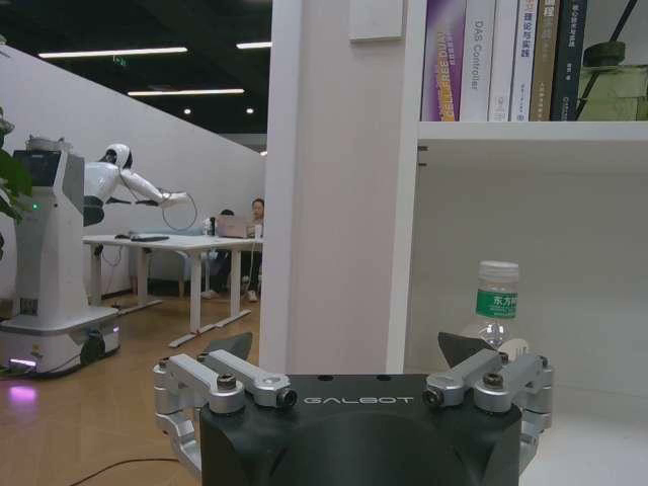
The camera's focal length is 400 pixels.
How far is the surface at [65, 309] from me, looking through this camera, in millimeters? 2262 mm.
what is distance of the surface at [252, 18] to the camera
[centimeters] 559.5 cm.
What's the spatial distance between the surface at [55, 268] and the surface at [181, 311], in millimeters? 1629 mm.
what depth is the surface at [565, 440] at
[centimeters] 45.3 cm.
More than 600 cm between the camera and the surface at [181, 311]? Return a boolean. False
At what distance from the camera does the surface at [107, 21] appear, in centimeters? 594.1 cm.
